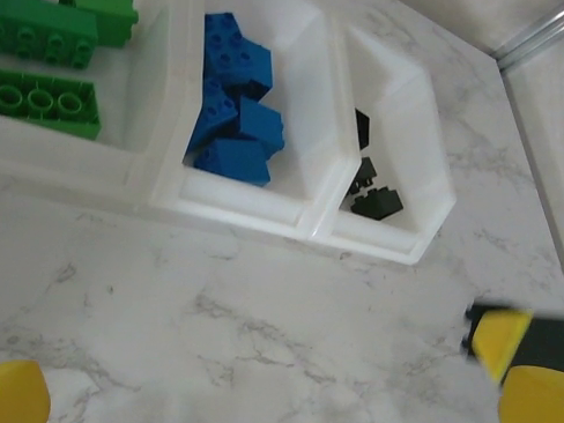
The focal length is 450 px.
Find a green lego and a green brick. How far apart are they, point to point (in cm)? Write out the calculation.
Green lego: at (60, 104), depth ≈ 26.3 cm
Green brick: at (22, 26), depth ≈ 25.9 cm
Offset in the image plane ≈ 4.9 cm
Depth offset = 26.3 − 25.9 = 0.4 cm
Total distance = √(offset in the image plane² + depth offset²) = √(4.9² + 0.4²) = 4.9 cm
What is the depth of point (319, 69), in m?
0.343
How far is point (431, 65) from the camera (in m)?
0.608
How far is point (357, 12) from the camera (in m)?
0.542
